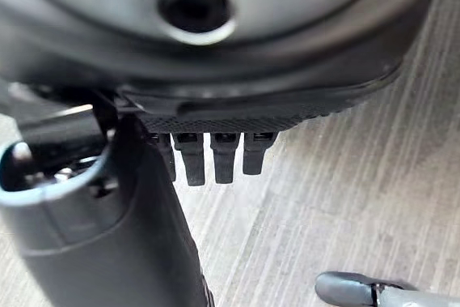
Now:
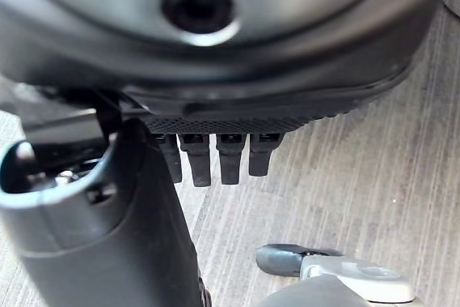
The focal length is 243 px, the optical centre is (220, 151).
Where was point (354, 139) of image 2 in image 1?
[431, 165]
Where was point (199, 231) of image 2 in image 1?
[251, 247]
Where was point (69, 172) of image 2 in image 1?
moved
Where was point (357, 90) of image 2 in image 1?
on the gripper
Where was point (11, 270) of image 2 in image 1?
hidden
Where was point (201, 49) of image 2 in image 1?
moved
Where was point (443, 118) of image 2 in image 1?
out of view
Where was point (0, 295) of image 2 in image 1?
hidden
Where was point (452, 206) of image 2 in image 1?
out of view
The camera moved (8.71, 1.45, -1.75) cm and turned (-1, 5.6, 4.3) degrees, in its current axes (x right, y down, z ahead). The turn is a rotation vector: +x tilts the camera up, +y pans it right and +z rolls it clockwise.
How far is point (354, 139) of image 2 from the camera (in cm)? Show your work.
Same point in image 1: (431, 165)
Lens distortion: small
Without the rotation = (431, 165) rotated by (1, -5.6, -4.3) degrees = (393, 146)
Disparity in x = 393 − 354 = 39 px
Pixels from centre = 393 − 220 = 173 px
Depth = (focal length × move right − pixels from centre × move ahead) ÷ disparity = (243 × 8.71 − 173 × (-1.75)) ÷ 39 = (2116.53 − (-302.75)) ÷ 39 = 2419.28 ÷ 39 = 62.0 cm
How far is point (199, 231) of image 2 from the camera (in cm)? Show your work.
Same point in image 1: (251, 247)
Lens distortion: small
Without the rotation = (251, 247) rotated by (1, -5.6, -4.3) degrees = (234, 240)
Disparity in x = 234 − 199 = 35 px
Pixels from centre = 234 − 220 = 14 px
Depth = (focal length × move right − pixels from centre × move ahead) ÷ disparity = (243 × 8.71 − 14 × (-1.75)) ÷ 35 = (2116.53 − (-24.5)) ÷ 35 = 2141.03 ÷ 35 = 61.2 cm
